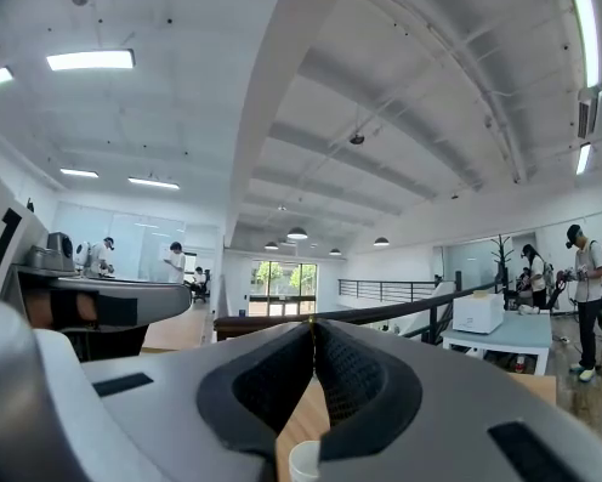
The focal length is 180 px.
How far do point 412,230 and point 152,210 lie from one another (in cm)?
771.1

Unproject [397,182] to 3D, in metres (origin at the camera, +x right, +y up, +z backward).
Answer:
(2.408, 1.464, -4.087)

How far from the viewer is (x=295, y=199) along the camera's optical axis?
5.455 meters

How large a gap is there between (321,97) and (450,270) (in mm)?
5695

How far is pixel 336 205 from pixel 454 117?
13.297 ft

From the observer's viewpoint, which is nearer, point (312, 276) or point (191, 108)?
point (191, 108)

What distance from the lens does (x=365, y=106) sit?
6.768 feet

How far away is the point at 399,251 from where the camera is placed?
5676 millimetres

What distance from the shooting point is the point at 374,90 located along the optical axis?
1911 millimetres

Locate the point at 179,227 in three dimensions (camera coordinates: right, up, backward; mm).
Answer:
(-3320, 337, -4548)

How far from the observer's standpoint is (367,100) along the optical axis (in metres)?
2.042

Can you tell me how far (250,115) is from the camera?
38.78 inches

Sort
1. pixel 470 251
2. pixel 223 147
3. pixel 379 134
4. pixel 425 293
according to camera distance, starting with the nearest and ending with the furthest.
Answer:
pixel 379 134
pixel 223 147
pixel 470 251
pixel 425 293

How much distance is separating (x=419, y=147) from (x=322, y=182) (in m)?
2.530

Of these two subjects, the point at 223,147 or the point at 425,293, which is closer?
the point at 223,147

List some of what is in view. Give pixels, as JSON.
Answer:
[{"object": "cup", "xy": [302, 466]}]

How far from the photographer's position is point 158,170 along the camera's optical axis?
4.262m

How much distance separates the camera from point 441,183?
399.5cm
